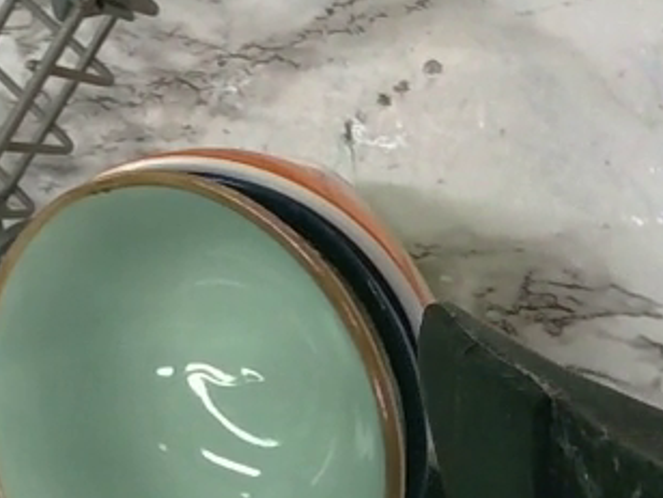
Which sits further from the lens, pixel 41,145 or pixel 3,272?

pixel 41,145

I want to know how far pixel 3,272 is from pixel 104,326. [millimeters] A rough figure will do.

32 mm

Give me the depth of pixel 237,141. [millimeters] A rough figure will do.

309 mm

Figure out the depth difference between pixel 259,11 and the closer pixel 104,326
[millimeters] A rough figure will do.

78 mm

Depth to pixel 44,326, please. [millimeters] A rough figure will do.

219 mm

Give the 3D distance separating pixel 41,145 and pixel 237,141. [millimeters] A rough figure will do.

83 mm

